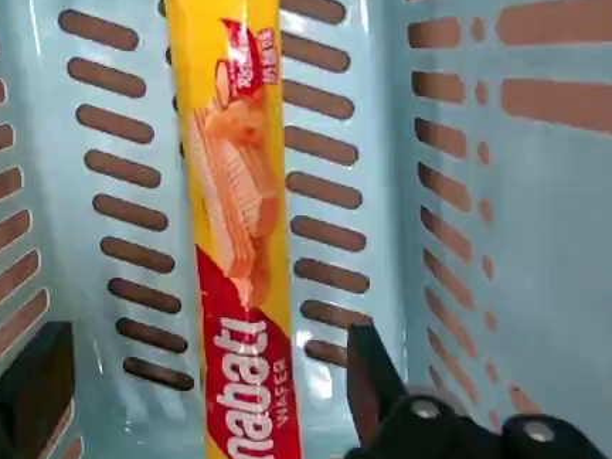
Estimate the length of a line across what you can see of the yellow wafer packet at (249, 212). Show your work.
Actual size ≈ 2.7 cm
Edge pixels: (192, 216), (284, 211)
Size in pixels = √((284 - 192)² + (216 - 211)²) = 92 px
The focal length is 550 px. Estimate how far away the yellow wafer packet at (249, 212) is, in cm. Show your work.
Depth = focal length × actual size / size in pixels = 550 × 2.7 / 92 = 16.1 cm
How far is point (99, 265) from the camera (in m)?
0.272
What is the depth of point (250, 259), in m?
0.163
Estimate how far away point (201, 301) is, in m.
0.173
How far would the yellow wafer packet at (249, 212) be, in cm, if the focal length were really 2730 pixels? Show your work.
Depth = focal length × actual size / size in pixels = 2730 × 2.7 / 92 = 80.1 cm
